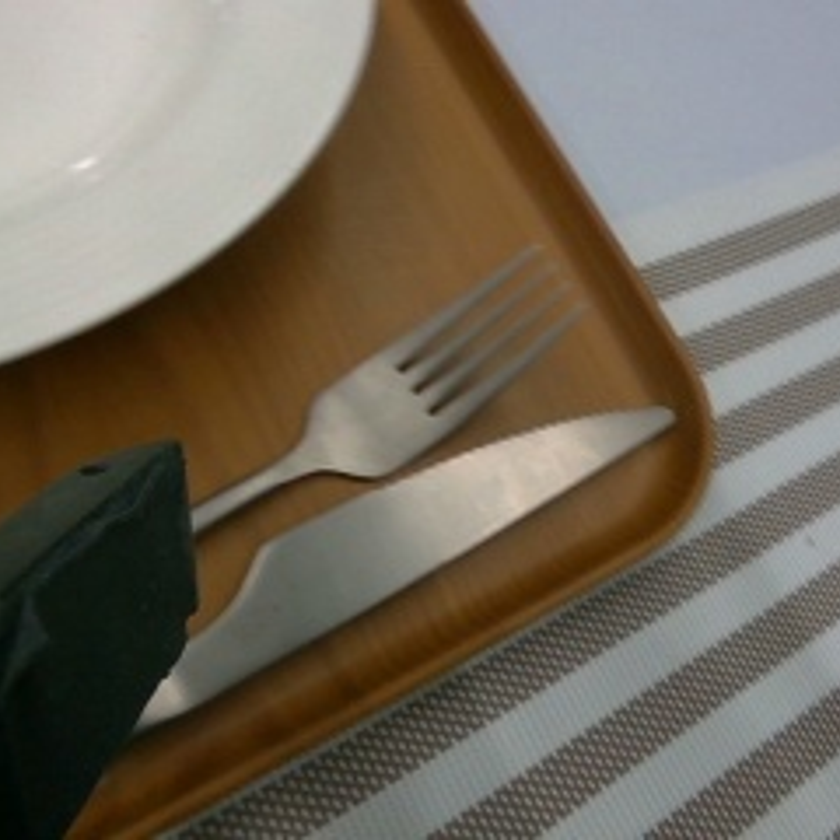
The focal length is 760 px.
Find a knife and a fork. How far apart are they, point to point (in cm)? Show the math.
Knife: at (393, 533), depth ~ 15.3 cm
Fork: at (414, 393), depth ~ 17.0 cm
Difference across the image ~ 2.9 cm
Depth difference = 17.0 - 15.3 = 1.7 cm
Distance = sqrt(difference across the image**2 + depth difference**2) = sqrt(2.9**2 + 1.7**2) = 3.4 cm
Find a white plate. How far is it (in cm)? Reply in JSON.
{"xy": [12, 152], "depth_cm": 16.7}
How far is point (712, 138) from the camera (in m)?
0.233
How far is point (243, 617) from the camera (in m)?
0.140
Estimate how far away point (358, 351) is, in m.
0.171
